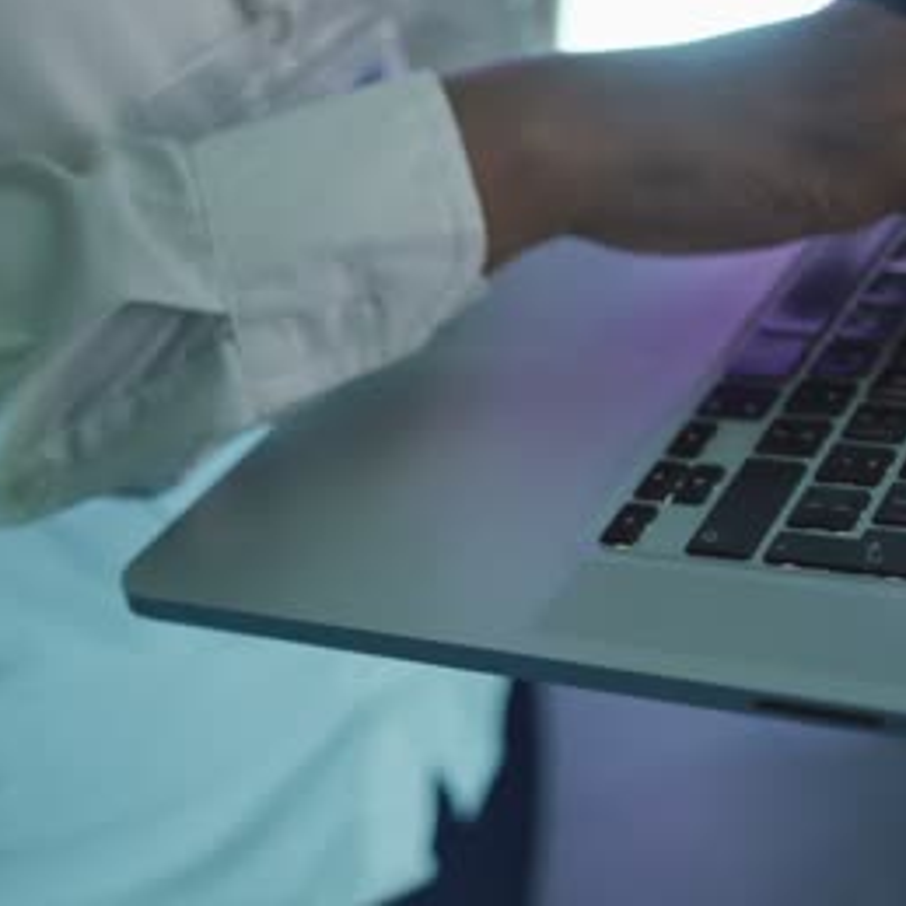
Q: how big is the laptop side port seen at (816,715) lengthwise
Reply in plain English.
A: Probably 0.027 meters.
